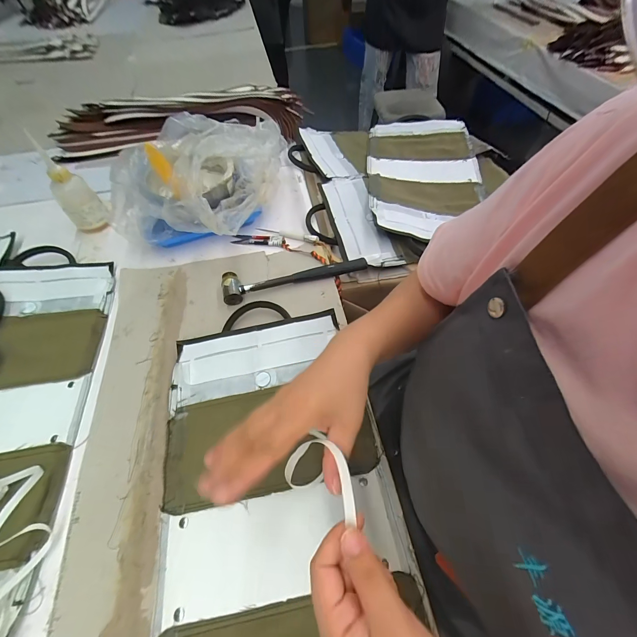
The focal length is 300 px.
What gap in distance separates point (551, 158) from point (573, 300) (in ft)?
0.328

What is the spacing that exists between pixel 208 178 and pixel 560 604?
0.765 m

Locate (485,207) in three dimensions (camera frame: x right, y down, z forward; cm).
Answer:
(14.2, -9.4, 25.8)

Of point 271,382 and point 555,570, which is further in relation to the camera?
point 271,382

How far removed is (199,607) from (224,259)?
1.543 ft

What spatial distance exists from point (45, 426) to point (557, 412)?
1.808 feet

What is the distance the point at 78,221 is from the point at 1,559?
532mm

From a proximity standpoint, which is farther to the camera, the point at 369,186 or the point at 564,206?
the point at 369,186

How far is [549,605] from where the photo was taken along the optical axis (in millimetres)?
167

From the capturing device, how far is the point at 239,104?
0.828 metres

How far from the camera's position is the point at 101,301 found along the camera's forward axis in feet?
1.687

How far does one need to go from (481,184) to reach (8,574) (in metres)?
0.931

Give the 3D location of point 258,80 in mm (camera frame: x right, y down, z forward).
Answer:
(-215, -857, 1092)

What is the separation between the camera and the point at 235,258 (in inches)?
21.96

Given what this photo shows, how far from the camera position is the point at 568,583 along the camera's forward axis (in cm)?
16.2

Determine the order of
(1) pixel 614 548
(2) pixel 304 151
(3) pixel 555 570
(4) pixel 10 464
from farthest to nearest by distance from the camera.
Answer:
(2) pixel 304 151
(4) pixel 10 464
(3) pixel 555 570
(1) pixel 614 548

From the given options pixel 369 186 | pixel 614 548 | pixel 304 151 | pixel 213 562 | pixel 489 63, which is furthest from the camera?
pixel 489 63

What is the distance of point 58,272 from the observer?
531mm

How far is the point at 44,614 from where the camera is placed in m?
0.297

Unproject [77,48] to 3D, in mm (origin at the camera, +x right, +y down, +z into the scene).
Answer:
(-1074, -1207, 1355)

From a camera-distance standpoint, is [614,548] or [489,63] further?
[489,63]

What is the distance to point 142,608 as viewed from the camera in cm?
29.8

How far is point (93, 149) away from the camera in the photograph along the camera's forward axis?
31.79 inches
